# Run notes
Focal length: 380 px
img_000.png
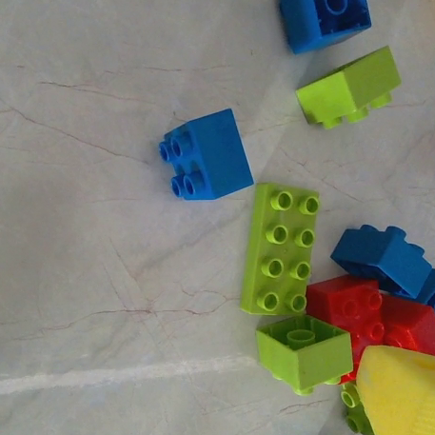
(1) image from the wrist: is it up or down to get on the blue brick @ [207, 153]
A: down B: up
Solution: B
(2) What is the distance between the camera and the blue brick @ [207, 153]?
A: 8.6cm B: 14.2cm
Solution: B
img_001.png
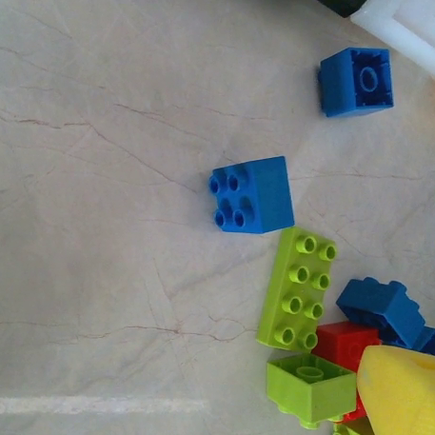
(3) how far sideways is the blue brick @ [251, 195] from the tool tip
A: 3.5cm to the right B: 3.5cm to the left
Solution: A
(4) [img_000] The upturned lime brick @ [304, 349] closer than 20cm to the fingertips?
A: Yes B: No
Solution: A
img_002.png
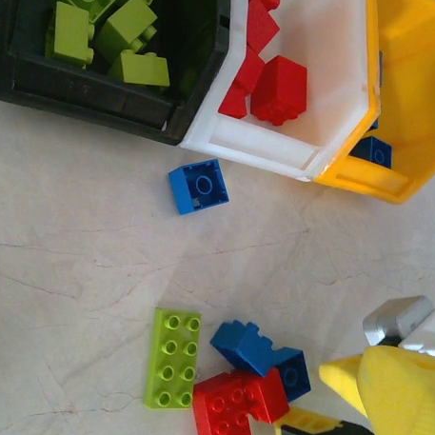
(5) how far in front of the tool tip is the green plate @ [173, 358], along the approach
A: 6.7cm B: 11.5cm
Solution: B
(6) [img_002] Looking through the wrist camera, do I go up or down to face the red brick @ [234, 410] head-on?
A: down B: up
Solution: A
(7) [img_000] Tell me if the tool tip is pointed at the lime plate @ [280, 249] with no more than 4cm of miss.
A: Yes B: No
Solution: B
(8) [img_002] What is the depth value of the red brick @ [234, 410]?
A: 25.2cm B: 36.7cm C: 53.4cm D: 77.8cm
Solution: A
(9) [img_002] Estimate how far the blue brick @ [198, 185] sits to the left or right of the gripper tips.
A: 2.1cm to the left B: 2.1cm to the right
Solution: B
